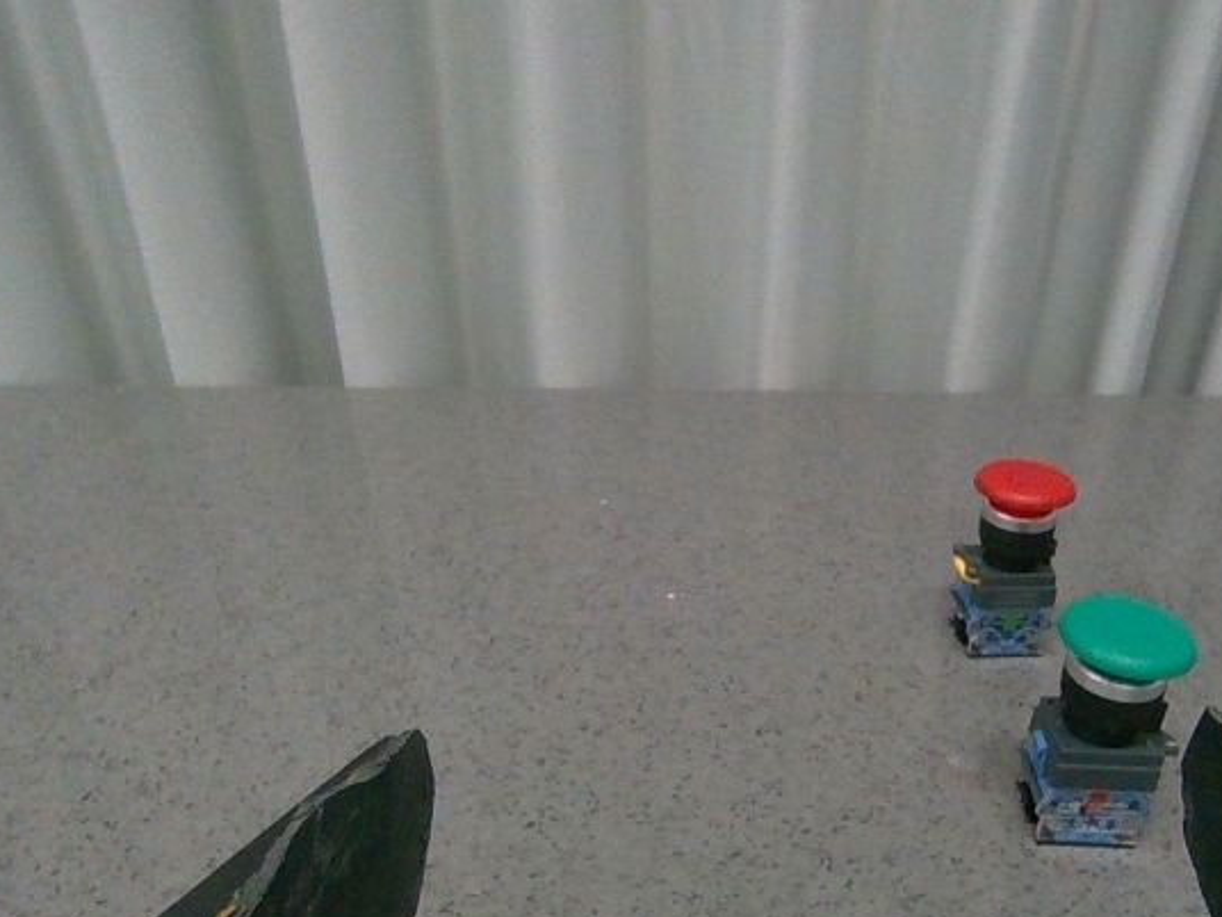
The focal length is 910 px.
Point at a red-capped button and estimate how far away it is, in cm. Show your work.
Pixel: (1020, 489)
Edges: (979, 489), (1074, 489)
Span in pixels = 1074 - 979 = 95 px
Real span ≈ 3.6 cm
Distance = focal length * real span / span in pixels = 910 * 3.6 / 95 = 34.5 cm
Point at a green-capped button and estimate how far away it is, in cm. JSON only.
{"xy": [1131, 639], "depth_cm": 26.1}
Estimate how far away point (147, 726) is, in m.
0.332
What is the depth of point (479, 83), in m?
0.583
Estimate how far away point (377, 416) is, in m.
0.612
